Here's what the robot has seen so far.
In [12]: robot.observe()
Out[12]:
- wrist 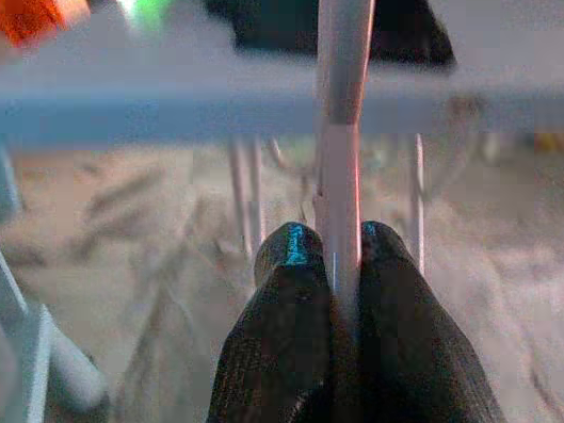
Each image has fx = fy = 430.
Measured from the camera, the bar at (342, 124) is 0.086 m away.
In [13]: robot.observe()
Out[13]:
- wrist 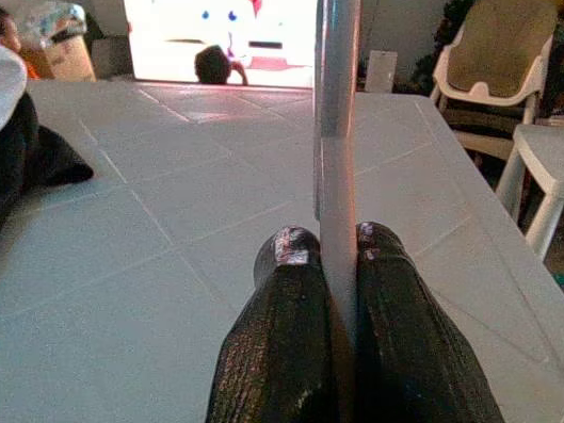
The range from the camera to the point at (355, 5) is 0.085 m.
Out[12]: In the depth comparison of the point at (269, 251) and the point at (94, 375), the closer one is the point at (269, 251).
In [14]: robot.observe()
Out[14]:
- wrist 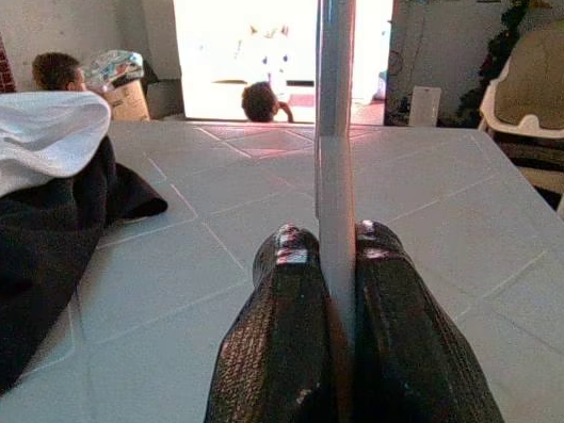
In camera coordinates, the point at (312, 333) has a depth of 0.063 m.
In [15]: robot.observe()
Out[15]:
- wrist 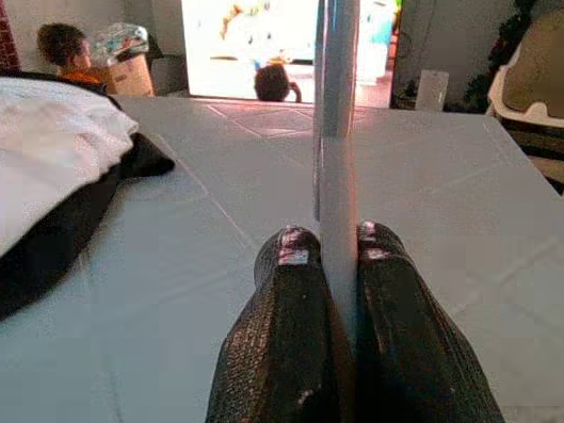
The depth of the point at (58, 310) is 0.242 m.
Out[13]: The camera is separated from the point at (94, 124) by 0.481 m.
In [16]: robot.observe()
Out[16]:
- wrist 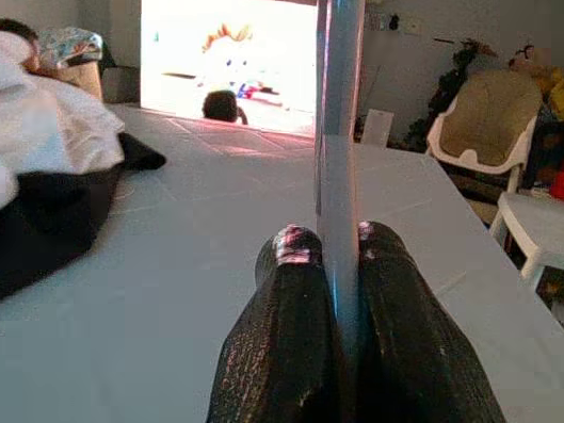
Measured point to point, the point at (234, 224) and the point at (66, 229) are 0.137 m apart.
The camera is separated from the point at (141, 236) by 0.336 m.
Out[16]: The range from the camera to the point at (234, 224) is 0.382 m.
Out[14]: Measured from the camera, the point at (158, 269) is 0.303 m away.
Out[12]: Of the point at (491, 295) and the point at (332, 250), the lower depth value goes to the point at (332, 250).
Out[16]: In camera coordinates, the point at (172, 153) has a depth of 0.543 m.
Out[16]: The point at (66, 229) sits 0.291 m from the camera.
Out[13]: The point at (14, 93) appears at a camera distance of 0.382 m.
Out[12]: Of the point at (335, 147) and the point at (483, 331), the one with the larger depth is the point at (483, 331).
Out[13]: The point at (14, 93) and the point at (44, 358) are 0.281 m apart.
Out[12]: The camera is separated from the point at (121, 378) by 0.945 m.
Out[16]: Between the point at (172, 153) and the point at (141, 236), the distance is 0.229 m.
